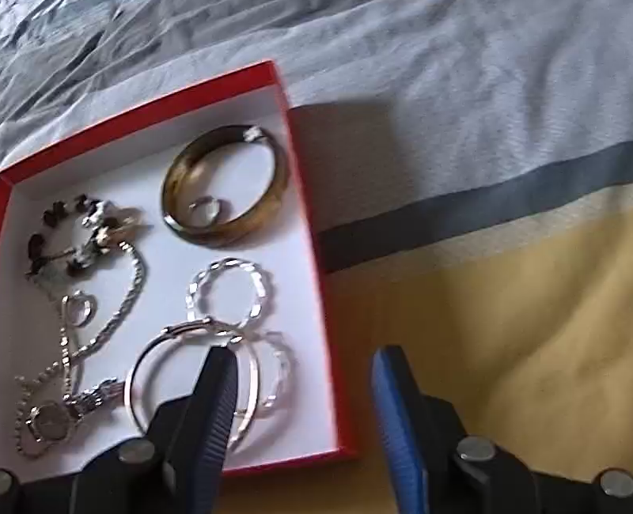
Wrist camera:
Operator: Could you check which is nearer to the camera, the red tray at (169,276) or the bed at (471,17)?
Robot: the red tray
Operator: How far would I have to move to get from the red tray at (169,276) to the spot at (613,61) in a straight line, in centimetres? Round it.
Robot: 29 cm
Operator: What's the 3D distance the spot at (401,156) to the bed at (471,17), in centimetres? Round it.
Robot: 13 cm
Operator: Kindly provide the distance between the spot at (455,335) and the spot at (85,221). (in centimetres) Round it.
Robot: 22 cm
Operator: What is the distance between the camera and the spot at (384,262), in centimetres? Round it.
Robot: 22 cm
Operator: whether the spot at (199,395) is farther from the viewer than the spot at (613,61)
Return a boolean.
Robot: false
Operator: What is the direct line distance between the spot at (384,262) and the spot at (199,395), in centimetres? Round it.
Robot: 13 cm
